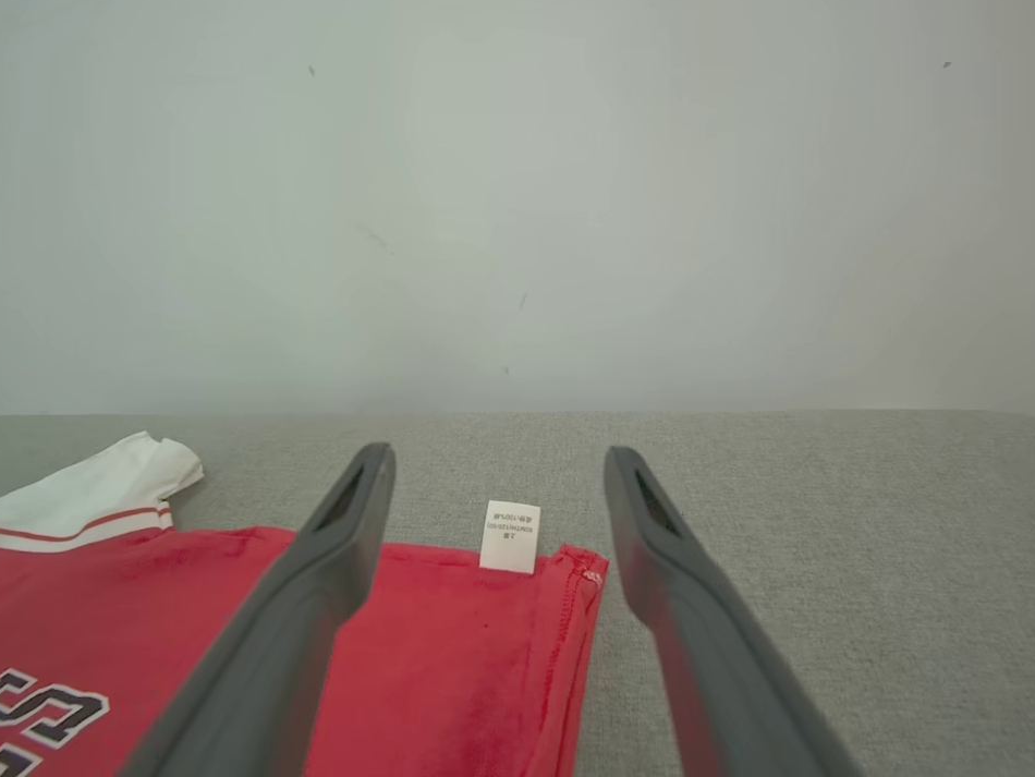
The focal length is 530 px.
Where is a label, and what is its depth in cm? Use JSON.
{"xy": [510, 522], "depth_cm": 24.7}
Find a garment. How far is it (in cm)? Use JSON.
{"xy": [7, 655], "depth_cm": 23.7}
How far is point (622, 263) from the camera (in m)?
0.56
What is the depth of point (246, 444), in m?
0.39
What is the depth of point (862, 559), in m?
0.25
